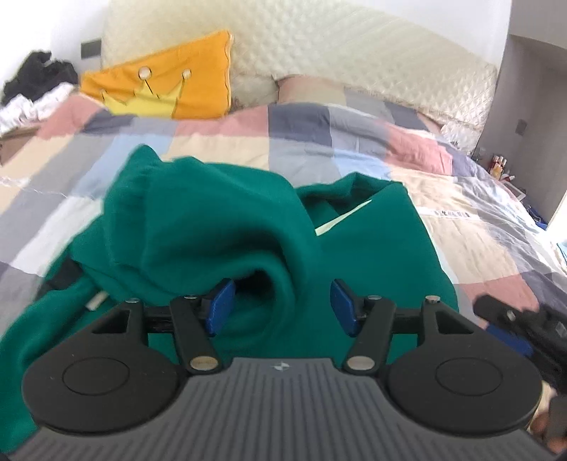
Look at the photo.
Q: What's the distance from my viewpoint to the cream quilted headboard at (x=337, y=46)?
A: approx. 827 mm
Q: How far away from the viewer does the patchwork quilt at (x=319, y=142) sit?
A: approx. 666 mm
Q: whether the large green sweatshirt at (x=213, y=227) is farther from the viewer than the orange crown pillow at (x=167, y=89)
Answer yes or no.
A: no
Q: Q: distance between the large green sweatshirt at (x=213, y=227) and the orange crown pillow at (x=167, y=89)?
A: approx. 779 mm
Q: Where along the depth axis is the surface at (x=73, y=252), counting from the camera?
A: approx. 237 mm
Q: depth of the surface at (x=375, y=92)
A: approx. 917 mm
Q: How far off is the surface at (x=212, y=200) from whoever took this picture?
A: approx. 170 mm
